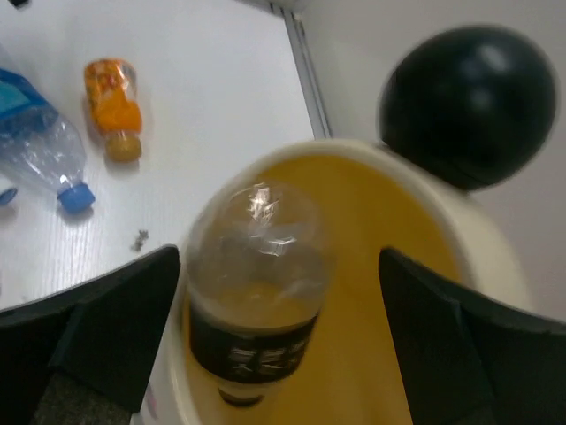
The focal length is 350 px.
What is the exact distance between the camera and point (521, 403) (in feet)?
0.199

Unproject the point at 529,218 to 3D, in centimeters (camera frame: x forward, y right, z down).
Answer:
(38.3, 26.6, 0.9)

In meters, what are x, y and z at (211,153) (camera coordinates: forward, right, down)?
(0.520, -0.119, -0.084)

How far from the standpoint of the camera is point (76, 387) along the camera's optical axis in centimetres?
8.0

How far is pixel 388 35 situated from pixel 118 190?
0.495 m

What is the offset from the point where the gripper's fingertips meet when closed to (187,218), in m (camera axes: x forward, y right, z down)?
(0.306, -0.131, -0.008)

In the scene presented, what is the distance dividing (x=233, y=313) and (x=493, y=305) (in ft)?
0.266

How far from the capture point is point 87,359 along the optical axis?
84mm

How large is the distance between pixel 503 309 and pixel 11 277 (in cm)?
41.1

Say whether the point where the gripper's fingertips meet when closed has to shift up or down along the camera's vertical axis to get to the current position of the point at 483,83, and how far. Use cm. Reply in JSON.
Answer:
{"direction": "up", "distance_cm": 6.9}

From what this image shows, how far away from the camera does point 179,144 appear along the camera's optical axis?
499mm

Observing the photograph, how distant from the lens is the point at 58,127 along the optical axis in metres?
0.379

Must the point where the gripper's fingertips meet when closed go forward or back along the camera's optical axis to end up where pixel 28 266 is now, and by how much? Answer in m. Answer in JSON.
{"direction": "forward", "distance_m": 0.195}

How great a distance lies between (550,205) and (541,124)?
287 millimetres

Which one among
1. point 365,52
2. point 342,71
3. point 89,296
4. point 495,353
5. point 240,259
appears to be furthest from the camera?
point 342,71

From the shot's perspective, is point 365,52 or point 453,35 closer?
point 453,35

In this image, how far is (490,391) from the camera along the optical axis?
0.066 m

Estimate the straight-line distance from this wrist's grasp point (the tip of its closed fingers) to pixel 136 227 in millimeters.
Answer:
322

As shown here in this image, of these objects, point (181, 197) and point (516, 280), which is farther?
point (181, 197)

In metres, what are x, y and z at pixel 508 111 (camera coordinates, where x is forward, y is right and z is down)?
(0.136, 0.086, -0.039)

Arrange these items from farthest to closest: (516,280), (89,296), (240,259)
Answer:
(516,280) → (240,259) → (89,296)

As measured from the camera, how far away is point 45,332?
7.0 centimetres

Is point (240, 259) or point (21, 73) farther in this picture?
point (21, 73)

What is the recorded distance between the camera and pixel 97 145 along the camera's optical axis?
1.427ft

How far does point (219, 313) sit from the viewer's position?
123 millimetres

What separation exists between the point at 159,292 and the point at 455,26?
20.96 inches

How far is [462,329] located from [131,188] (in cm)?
43.3
